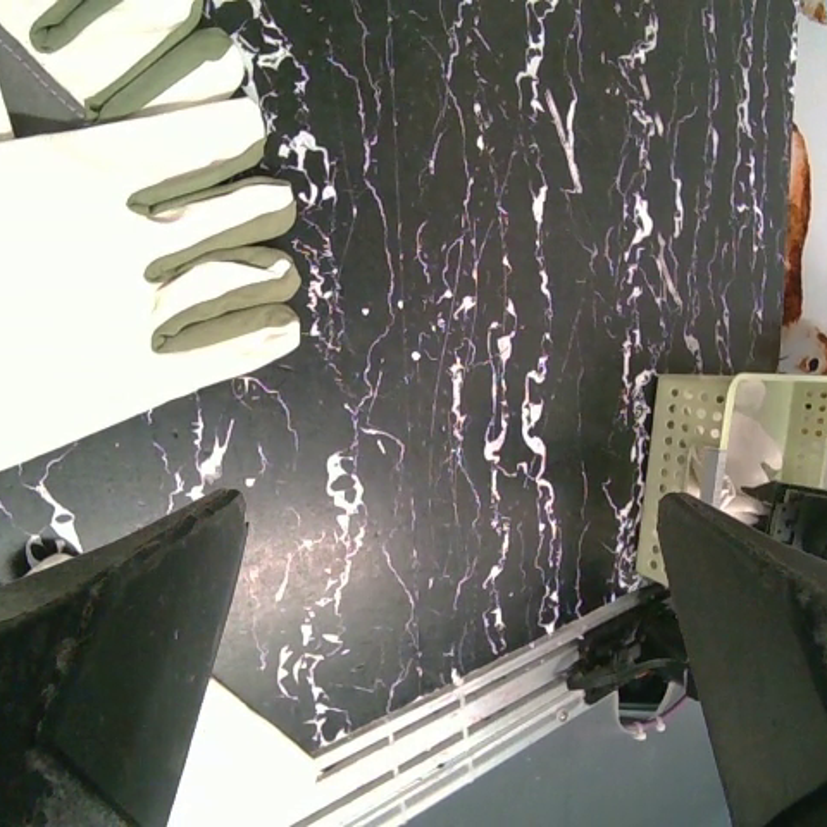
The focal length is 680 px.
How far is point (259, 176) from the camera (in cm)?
35.7
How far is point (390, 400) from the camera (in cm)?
44.8
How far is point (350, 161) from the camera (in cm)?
40.5
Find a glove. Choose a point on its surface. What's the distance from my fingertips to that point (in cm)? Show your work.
Where the fingertips would meet: at (450, 504), depth: about 14.9 cm
Glove: at (100, 279), depth: about 31.8 cm
Ahead = object depth - fingertip depth = 31.8 - 14.9 = 16.9 cm
Right of the fingertips: about -16.7 cm
Down from the fingertips: about -8.5 cm
Total distance = sqrt(ahead^2 + right^2 + down^2) = sqrt(16.9^2 + (-16.7)^2 + (-8.5)^2) = 25.2 cm
